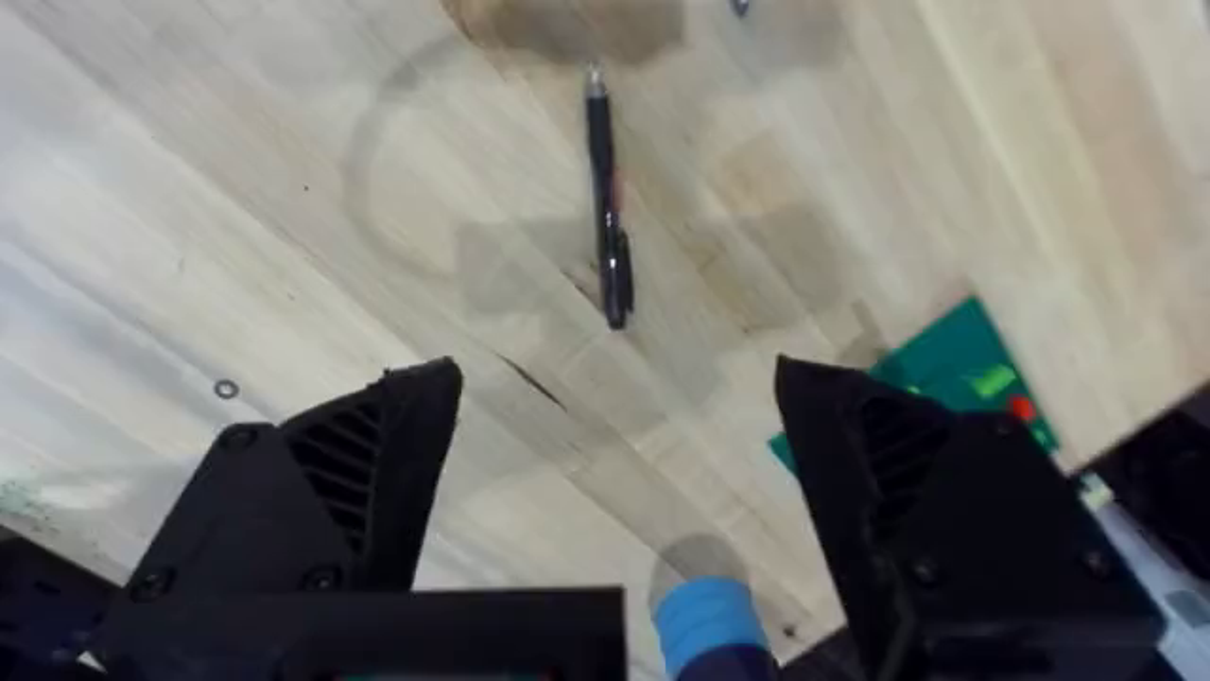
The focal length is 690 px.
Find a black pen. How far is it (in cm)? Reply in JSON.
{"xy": [605, 199], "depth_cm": 35.9}
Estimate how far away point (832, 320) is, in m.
0.421
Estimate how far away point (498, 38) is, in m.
0.322
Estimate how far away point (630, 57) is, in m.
0.336
